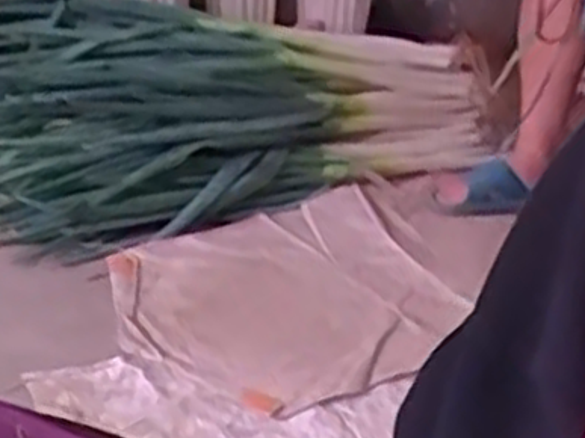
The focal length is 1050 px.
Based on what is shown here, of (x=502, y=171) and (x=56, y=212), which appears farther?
(x=502, y=171)

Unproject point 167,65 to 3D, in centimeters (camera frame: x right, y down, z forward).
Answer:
(-19.7, -24.1, 165.3)

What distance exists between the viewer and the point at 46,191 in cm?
149.4

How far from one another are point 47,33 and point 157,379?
25.30 inches

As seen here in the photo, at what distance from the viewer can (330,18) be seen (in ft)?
7.571

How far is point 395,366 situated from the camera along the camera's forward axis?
1.310 meters

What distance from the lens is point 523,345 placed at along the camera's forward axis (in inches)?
11.89

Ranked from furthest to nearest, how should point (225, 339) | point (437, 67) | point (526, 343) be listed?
point (437, 67), point (225, 339), point (526, 343)

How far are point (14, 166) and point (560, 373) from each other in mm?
1309

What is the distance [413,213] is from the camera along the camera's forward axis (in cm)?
177.2

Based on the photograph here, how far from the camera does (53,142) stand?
4.935 feet

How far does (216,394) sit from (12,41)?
0.712m

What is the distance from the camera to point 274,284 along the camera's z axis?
151.4cm

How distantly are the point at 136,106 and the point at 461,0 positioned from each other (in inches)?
46.71

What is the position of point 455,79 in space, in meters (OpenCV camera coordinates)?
(0.316, -0.271, 2.069)

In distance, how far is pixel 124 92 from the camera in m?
1.569

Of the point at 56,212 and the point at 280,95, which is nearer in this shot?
the point at 56,212

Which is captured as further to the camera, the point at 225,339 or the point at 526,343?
the point at 225,339

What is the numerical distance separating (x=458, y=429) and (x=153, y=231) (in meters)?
1.288

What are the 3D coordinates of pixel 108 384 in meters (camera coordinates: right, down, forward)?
(-0.216, 0.194, 1.216)

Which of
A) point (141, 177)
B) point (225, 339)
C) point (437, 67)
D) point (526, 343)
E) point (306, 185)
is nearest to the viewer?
point (526, 343)

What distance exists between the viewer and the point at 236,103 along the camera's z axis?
5.601 feet

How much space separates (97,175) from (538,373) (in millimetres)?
1280
